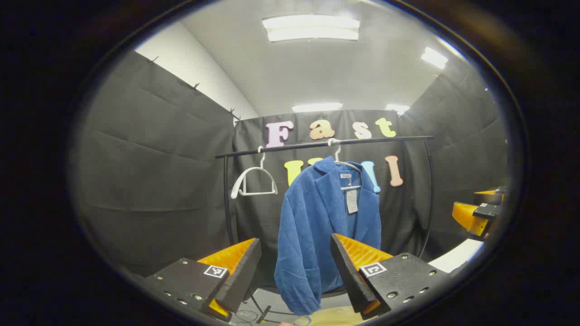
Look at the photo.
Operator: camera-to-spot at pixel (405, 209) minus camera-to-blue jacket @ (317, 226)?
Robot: Approx. 0.47 metres.
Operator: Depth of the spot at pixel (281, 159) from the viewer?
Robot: Approx. 1.33 metres.
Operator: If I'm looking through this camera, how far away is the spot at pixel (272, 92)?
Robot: Approx. 2.60 metres.
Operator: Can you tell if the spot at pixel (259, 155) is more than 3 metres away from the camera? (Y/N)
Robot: N.
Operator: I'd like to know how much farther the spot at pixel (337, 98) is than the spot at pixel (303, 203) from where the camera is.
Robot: Approx. 2.29 metres.
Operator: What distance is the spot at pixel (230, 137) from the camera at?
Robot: Approx. 1.47 metres.
